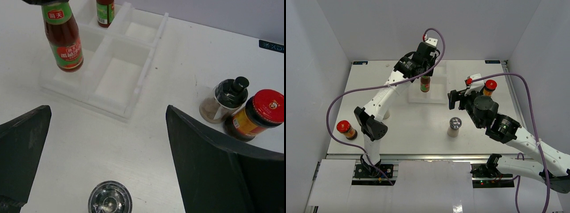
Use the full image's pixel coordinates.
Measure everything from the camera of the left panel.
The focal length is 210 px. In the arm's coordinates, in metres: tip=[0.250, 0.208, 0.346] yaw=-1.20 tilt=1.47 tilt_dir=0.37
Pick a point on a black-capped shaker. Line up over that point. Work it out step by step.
Black-capped shaker: at (224, 98)
Where the gripper would land: (115, 185)
Error right in the image ≈ 0.216 m
Error up in the image ≈ 0.145 m
Image right, in the arm's axes = (cos(yaw), sin(yaw)) = (cos(-1.20), sin(-1.20)) = (0.362, -0.932)
Image up, in the arm's axes = (-sin(yaw), cos(yaw)) = (0.932, 0.362)
Move = error right × image right + error up × image up = 0.216 × (0.362, -0.932) + 0.145 × (0.932, 0.362) = (0.213, -0.149) m
New position = tip + move = (0.250, 0.208) + (0.213, -0.149) = (0.463, 0.059) m
Distance to move = √(0.213² + (-0.149)²) = 0.260 m
Lined up before moving (within 0.02 m)? 0.260 ≥ 0.02, so no
